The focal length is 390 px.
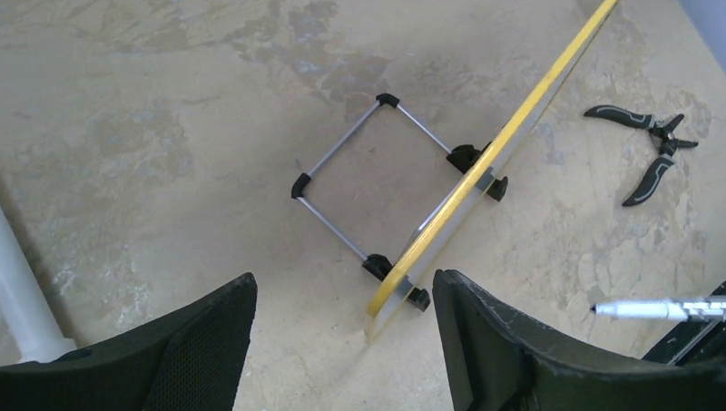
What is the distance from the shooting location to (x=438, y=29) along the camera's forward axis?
0.461 metres

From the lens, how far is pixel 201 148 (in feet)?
1.213

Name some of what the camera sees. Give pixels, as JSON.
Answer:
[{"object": "wire stand", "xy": [346, 186]}]

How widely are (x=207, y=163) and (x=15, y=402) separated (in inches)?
13.37

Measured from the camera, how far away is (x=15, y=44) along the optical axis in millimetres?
354

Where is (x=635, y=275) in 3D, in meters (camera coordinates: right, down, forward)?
(0.324, 0.083, 0.449)

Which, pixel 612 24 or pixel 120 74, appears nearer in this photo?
pixel 120 74

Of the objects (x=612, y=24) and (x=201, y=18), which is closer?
(x=201, y=18)

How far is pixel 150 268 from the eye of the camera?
0.337 m

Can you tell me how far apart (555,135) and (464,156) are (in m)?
0.139

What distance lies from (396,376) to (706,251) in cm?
43.7

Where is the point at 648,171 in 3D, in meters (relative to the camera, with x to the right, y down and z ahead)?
(0.363, -0.043, 0.483)

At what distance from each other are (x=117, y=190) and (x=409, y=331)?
0.295m

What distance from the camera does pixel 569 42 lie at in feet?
1.655

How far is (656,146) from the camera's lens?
49.9 centimetres

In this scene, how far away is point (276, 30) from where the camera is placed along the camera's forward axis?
0.414 m

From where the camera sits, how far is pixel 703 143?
0.520m

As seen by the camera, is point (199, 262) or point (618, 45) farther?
point (618, 45)
